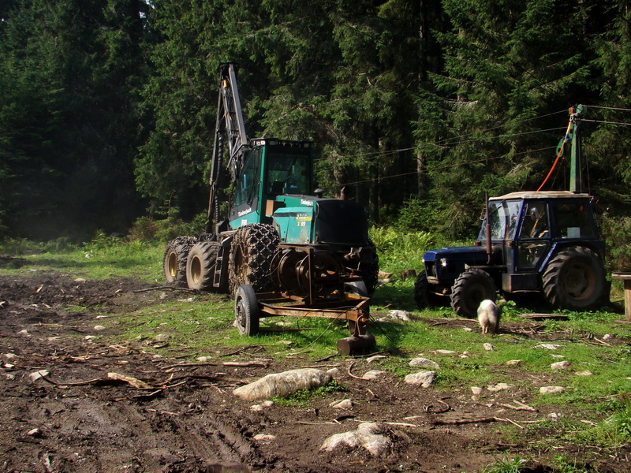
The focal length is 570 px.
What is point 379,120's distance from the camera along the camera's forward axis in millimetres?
24246

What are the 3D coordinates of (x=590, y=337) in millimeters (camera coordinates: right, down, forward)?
(4172, 1526, 8572)

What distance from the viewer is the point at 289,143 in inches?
463

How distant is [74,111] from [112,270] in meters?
22.9

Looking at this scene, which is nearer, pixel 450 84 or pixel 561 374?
pixel 561 374

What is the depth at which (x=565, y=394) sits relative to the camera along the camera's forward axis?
5524 millimetres

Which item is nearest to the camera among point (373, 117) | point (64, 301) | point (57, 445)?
point (57, 445)

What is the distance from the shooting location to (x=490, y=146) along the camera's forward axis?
1851cm

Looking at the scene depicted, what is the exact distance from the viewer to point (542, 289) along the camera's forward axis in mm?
10822

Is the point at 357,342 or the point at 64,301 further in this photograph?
the point at 64,301

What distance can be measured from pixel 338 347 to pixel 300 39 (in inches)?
801

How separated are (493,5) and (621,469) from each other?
17.8 metres

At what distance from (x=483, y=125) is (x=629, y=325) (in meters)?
10.3

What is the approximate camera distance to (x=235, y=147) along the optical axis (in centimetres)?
1464

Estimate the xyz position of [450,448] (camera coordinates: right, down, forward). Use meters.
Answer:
(1.01, 1.59, 4.23)

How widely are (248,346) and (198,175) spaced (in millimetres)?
26617

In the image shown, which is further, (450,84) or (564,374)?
(450,84)

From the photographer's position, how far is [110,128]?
40239 millimetres

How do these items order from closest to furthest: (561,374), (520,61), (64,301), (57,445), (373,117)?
(57,445)
(561,374)
(64,301)
(520,61)
(373,117)

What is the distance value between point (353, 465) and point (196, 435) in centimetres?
137

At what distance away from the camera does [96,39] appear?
40.9 m

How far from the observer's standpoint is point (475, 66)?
58.2ft

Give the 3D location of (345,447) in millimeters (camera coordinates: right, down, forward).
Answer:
(226, 1571, 4207)
